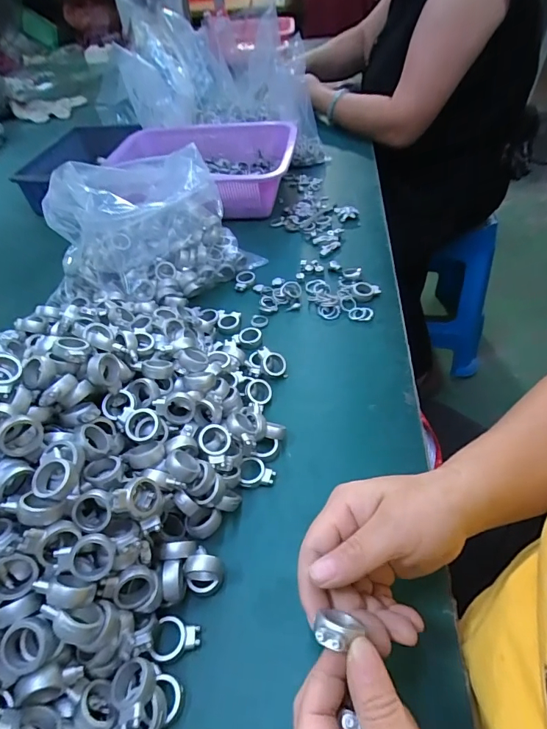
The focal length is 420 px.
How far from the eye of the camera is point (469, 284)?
1.102 meters

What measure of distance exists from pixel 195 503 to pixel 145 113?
0.791 meters

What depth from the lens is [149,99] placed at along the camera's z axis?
2.511 ft

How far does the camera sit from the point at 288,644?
0.908ft

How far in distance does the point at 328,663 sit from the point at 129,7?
5.199ft

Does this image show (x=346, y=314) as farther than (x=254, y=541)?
Yes

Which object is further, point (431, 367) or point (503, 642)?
point (431, 367)

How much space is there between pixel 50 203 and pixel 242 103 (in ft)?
1.632

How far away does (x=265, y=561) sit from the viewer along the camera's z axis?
312 mm

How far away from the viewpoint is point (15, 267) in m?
0.643

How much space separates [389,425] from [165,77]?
2.451 ft

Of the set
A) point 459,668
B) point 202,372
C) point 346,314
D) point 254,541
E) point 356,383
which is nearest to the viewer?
point 459,668

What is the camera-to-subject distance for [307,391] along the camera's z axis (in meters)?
0.421

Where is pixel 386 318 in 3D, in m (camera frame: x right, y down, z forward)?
(0.130, -0.053, 0.480)

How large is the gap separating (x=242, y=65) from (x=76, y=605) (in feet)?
3.076

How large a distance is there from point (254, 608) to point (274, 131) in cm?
68.8

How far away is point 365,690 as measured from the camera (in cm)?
19.2

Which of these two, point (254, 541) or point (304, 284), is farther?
point (304, 284)

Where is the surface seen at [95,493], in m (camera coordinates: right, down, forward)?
(-0.115, 0.084, 0.271)

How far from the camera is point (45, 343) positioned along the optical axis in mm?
336

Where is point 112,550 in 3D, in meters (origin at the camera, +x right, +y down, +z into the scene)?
(-0.100, 0.116, 0.261)

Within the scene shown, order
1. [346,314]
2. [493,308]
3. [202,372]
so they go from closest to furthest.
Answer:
[202,372], [346,314], [493,308]

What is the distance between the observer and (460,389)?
1267 mm
